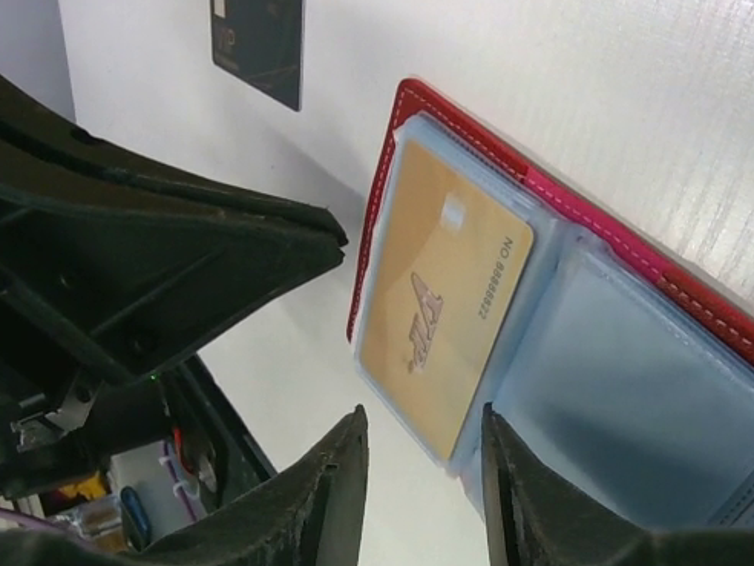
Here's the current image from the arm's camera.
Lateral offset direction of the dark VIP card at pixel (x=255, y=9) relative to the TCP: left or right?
left

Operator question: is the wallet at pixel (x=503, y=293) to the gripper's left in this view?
no

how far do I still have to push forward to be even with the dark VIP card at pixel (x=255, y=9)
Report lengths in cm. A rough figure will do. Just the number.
18

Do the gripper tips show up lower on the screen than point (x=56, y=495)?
no

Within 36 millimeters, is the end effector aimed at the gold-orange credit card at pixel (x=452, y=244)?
yes

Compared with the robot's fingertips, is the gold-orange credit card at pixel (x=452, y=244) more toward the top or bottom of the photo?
top

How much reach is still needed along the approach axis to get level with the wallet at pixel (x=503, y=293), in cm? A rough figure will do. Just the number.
3

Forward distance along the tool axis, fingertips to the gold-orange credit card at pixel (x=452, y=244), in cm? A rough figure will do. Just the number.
5

